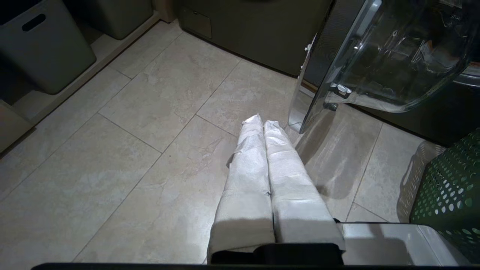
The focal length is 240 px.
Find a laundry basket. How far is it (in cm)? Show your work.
Position in the image: (45, 49)
Edges: (14, 66), (77, 27)
Size in pixels = √((77 - 14)² + (66 - 27)²) = 74 px
True size ≈ 23.9 cm
Depth = focal length · true size / size in pixels = 240 · 23.9 / 74 = 77.5 cm
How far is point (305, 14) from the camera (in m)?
0.830
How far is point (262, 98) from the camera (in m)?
1.046
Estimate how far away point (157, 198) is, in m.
0.835
